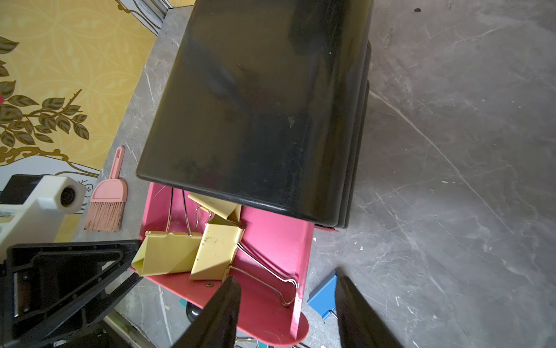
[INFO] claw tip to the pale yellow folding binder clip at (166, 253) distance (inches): 5.1
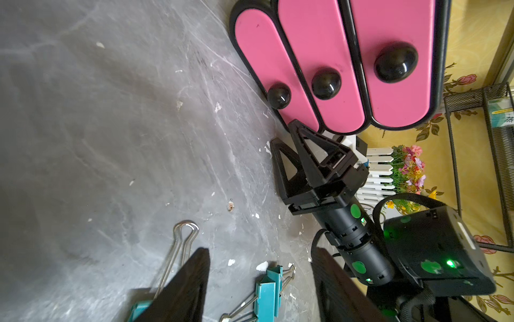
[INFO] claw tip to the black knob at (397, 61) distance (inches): 7.0
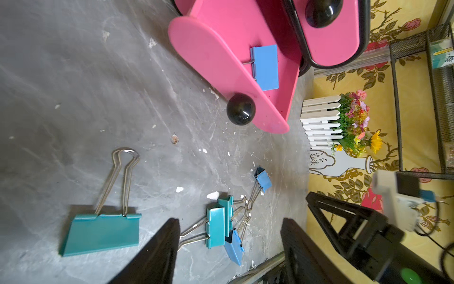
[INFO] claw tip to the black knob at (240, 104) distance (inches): 3.9
